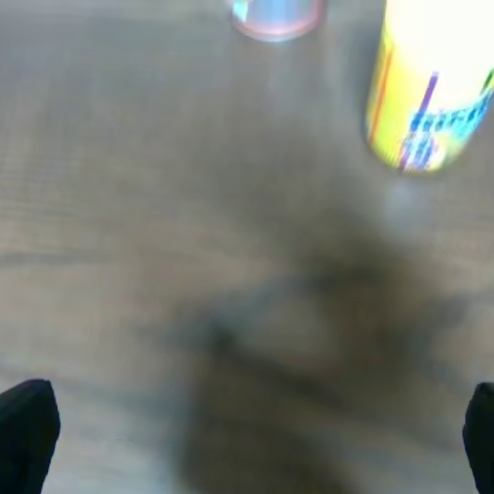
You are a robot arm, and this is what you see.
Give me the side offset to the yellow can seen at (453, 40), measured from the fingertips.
Right by 7.4 centimetres.
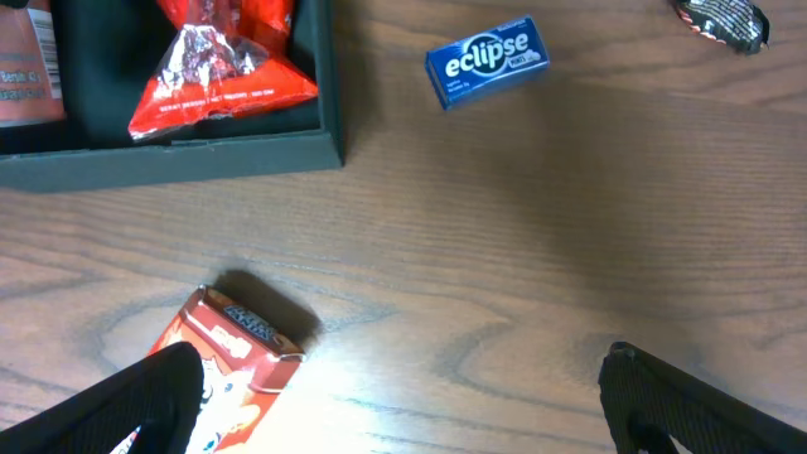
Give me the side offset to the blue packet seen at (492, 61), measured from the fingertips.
Right by 6.0 centimetres.
